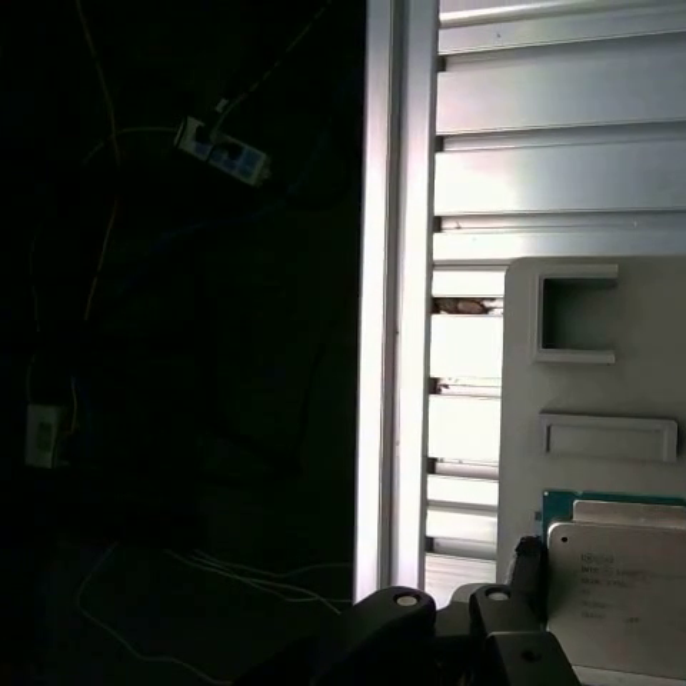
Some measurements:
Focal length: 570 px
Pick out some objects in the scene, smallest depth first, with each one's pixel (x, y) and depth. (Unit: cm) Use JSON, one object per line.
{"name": "white power strip", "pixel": [252, 166], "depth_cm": 119.8}
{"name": "white cable", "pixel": [225, 106], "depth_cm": 121.5}
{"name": "white power adapter", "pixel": [45, 423], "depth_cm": 134.3}

